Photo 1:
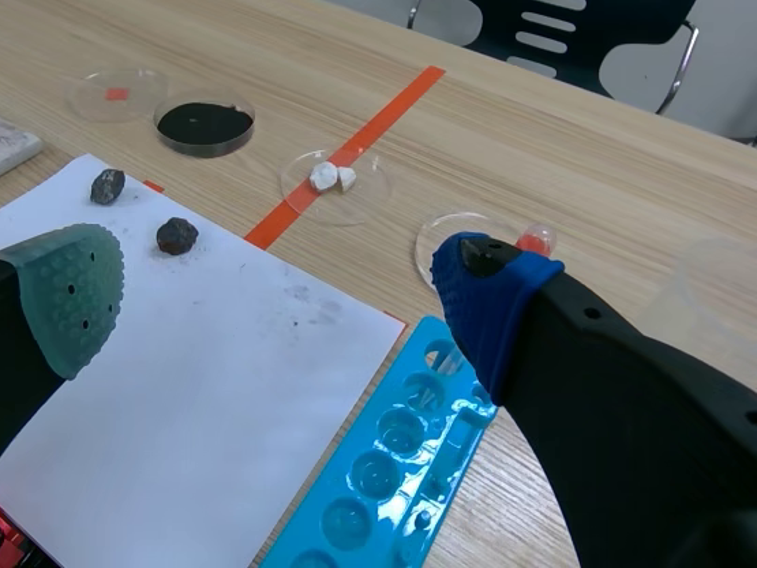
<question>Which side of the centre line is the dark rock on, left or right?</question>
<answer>left</answer>
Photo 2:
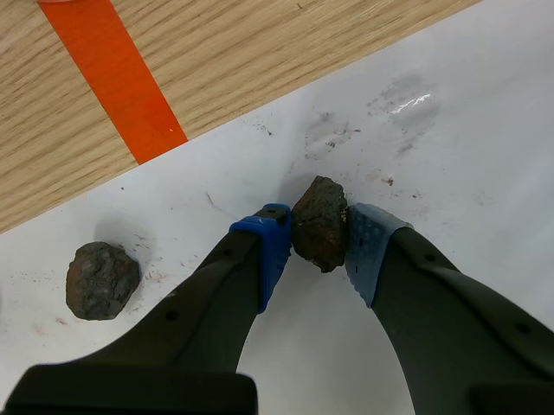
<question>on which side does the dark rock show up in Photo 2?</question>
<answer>left</answer>
